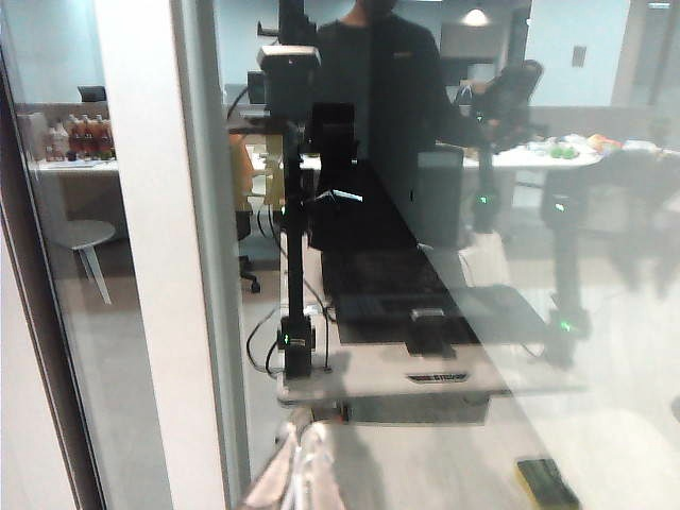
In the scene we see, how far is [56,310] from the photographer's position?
1.134ft

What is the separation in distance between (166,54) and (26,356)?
23.5cm

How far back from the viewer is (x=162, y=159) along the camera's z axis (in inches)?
10.12

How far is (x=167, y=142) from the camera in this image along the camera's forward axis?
10.00 inches

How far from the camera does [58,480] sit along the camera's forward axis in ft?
1.25

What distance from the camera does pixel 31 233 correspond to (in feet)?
1.05

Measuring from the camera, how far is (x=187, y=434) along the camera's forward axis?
12.99 inches

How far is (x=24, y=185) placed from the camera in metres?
0.31

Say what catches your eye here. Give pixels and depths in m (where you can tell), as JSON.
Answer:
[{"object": "glass", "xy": [426, 158]}, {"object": "pale vertical frame bar", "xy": [148, 256], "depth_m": 0.277}, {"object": "sponge", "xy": [547, 481]}]

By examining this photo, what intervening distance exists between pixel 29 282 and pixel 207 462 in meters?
0.17

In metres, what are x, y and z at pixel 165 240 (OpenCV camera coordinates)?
(-0.105, -0.009, 0.275)

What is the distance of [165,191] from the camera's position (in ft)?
0.87

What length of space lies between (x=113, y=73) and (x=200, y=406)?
20.9cm

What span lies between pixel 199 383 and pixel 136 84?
185 mm

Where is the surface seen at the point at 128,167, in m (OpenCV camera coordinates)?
(-0.117, -0.047, 0.256)
